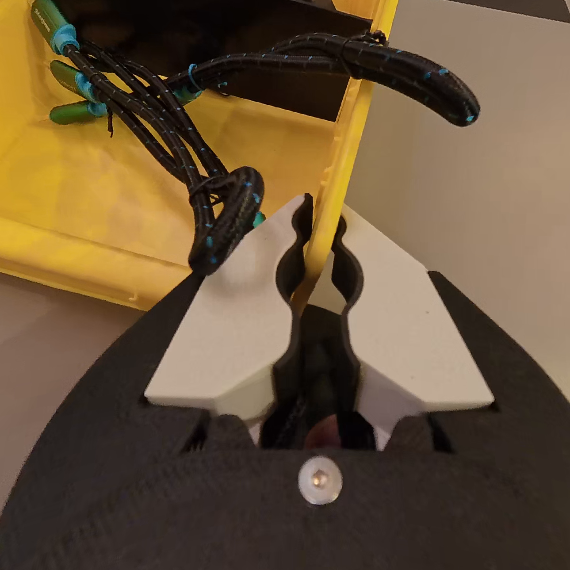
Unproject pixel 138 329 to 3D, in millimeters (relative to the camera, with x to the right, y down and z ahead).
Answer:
(-31, 9, 83)

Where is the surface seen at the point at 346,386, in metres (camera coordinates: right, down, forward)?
(0.031, 0.048, 0.182)

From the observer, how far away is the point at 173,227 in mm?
213

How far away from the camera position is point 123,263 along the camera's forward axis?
149 mm

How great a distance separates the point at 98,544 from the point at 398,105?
0.293 m

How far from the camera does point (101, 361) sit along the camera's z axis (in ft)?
0.253

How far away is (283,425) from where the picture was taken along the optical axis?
17.9 centimetres

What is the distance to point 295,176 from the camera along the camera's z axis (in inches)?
8.83

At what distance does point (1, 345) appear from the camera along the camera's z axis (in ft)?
0.652

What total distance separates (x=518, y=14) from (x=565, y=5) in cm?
6.7

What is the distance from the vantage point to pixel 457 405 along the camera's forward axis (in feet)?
0.211

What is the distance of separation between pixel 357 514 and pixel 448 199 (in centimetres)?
23.5

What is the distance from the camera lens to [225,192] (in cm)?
12.4

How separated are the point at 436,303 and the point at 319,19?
6.21 inches

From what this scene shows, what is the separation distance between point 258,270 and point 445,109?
0.225 ft

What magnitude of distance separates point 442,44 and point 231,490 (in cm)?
36.4

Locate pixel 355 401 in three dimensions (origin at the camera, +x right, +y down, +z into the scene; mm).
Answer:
(15, 24, 78)

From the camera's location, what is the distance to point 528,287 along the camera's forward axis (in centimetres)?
22.5
